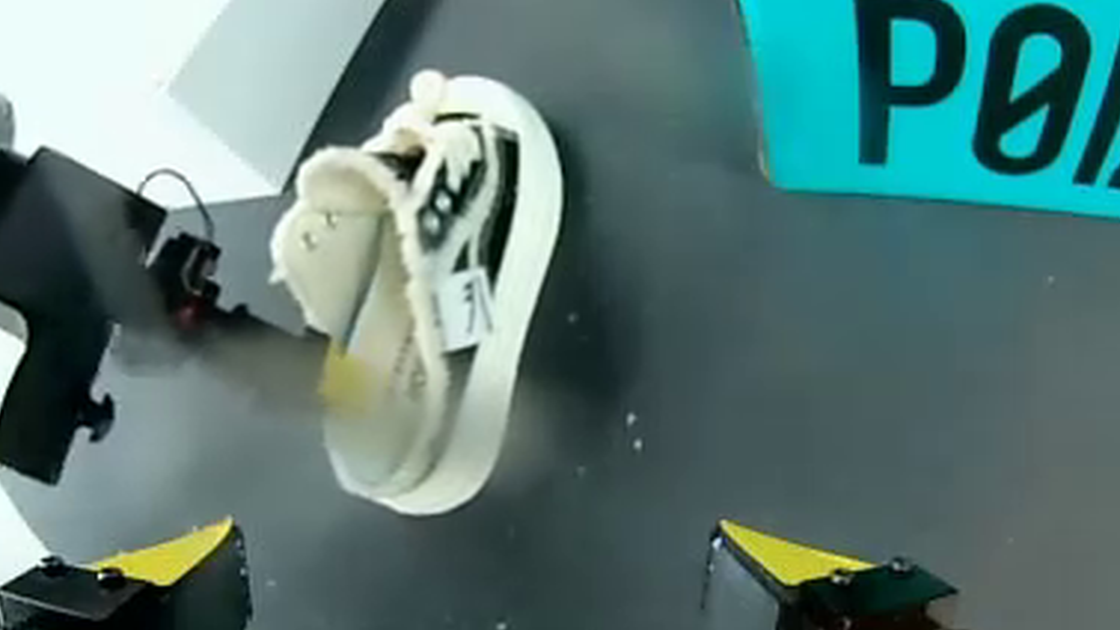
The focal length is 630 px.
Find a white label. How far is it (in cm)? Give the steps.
Location: (461, 292)
Edge pixels: (459, 270), (472, 347)
Apparent span = √((472 - 459)² + (347 - 270)²) = 78 px
True span ≈ 3.7 cm
Distance = focal length × true span / apparent span = 630 × 3.7 / 78 = 29.9 cm
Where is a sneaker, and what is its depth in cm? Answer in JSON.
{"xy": [414, 242], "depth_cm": 27.7}
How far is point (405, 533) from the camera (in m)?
0.309
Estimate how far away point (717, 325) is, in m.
0.285
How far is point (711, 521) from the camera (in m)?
0.245
